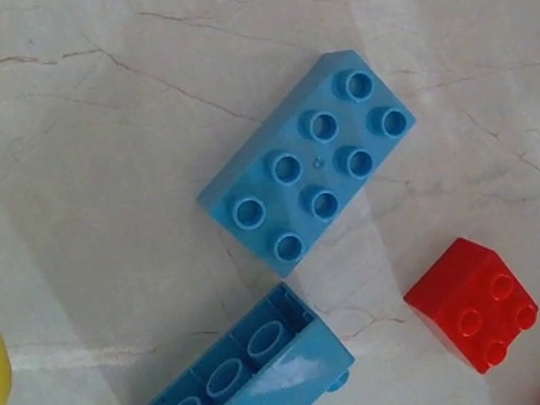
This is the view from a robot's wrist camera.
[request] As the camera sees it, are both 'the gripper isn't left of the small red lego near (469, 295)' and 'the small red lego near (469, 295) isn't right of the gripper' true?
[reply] no
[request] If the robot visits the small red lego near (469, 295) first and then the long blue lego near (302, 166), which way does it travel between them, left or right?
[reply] left
